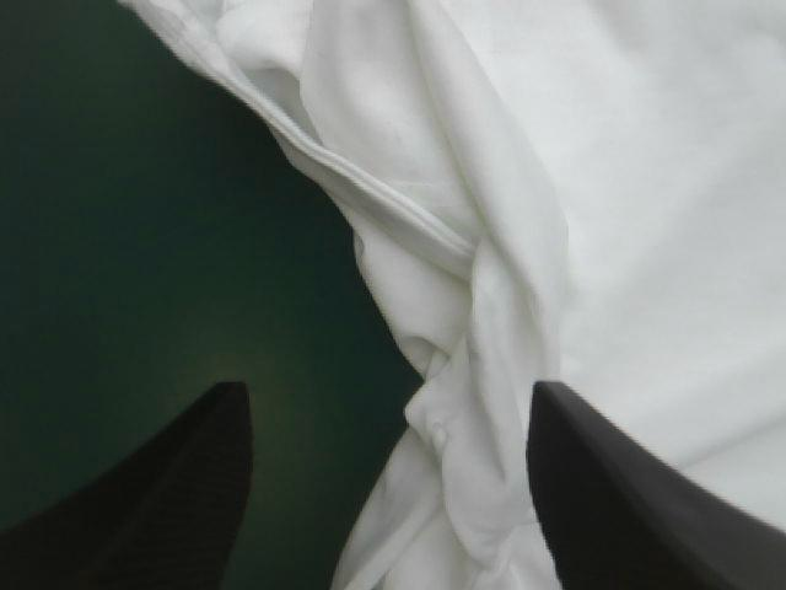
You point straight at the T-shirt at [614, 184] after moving seventy-three millimetres right and twenty-six millimetres up.
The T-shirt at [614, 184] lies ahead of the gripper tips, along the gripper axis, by ninety-three millimetres.
